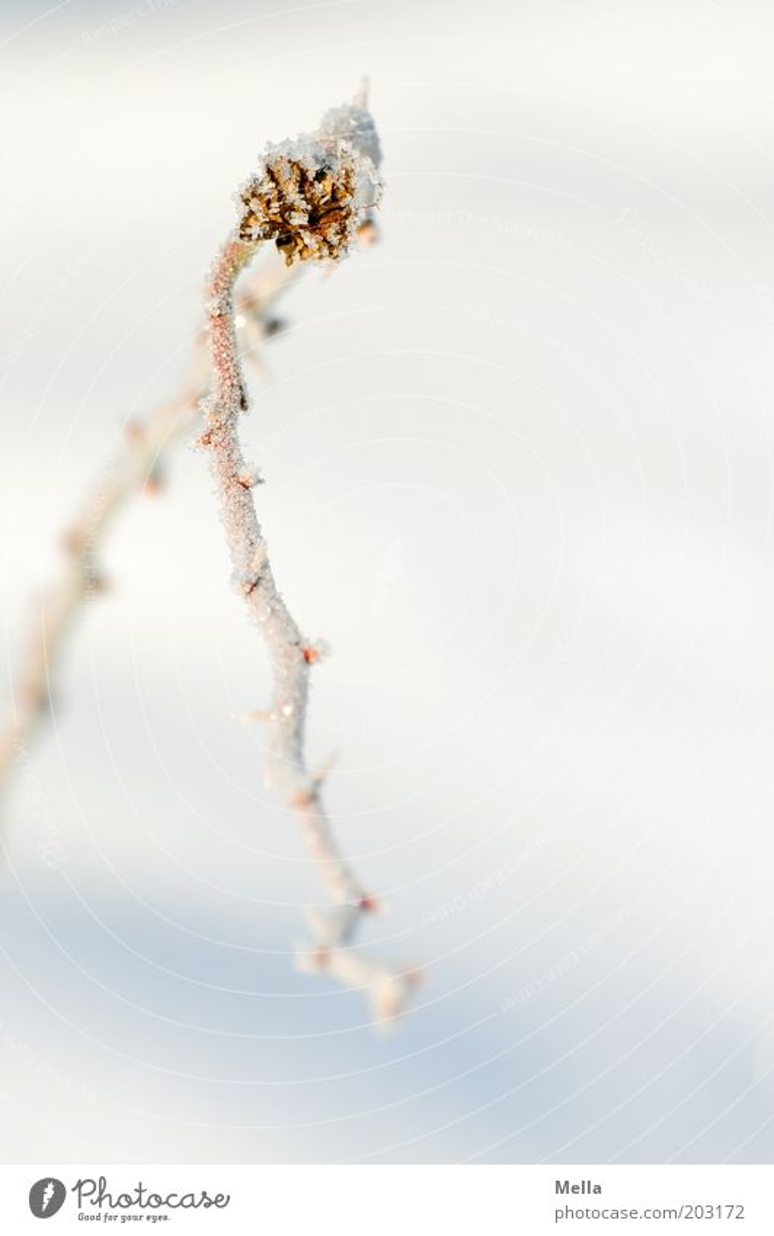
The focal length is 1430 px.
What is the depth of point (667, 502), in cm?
17.8
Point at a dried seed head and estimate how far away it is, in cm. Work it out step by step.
Pixel: (313, 189)
Endpoints: (258, 242), (373, 123)
Apparent size = √((373 − 258)² + (242 − 123)²) = 165 px
True size ≈ 1.7 cm
Depth = focal length × true size / apparent size = 1430 × 1.7 / 165 = 14.7 cm
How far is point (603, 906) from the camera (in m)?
0.175
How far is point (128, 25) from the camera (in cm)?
17.3
